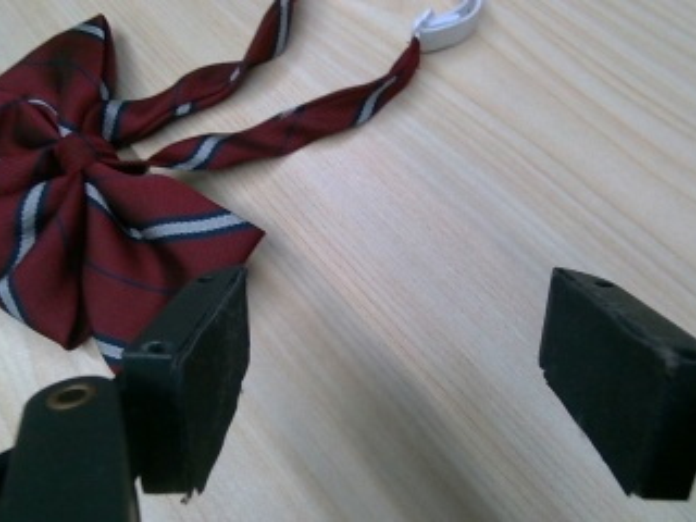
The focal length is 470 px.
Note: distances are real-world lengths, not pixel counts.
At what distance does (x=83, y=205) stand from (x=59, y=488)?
0.373 feet

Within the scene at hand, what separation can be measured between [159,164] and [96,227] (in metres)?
0.030

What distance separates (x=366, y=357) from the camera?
13.7cm

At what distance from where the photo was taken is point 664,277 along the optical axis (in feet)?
0.464

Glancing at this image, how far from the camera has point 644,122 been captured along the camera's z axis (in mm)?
161

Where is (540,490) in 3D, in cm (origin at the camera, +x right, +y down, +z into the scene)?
(5.0, 6.0, 12.3)

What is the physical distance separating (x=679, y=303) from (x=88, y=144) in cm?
18.6

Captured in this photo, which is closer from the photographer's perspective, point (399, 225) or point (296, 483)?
point (296, 483)

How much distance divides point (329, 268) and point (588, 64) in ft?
0.398

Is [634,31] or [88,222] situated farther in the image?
[634,31]

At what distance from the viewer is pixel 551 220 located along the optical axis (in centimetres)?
15.0

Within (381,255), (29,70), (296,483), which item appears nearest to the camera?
(296,483)

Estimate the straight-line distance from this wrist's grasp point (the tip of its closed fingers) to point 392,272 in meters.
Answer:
0.034

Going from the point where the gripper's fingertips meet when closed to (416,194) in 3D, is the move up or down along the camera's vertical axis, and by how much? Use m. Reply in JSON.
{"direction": "up", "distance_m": 0.028}

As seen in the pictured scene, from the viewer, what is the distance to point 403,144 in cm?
16.2

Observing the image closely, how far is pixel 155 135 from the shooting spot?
0.548ft

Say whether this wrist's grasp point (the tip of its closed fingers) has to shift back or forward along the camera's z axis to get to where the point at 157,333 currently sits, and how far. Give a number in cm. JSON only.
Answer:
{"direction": "back", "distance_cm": 4.3}

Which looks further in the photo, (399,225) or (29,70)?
(29,70)

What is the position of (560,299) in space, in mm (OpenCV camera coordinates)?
(41, 7, 91)

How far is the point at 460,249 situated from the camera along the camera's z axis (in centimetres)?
14.7

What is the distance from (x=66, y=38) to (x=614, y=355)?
199mm

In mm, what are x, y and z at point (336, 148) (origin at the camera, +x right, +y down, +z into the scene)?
(-4, -38, 162)

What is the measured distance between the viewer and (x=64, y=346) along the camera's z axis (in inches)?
5.46

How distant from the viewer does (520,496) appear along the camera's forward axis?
0.401 ft

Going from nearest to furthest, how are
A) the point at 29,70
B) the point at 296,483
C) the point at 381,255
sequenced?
the point at 296,483
the point at 381,255
the point at 29,70

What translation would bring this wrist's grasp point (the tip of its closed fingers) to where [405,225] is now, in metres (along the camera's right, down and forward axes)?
(0.009, -0.018, 0.039)
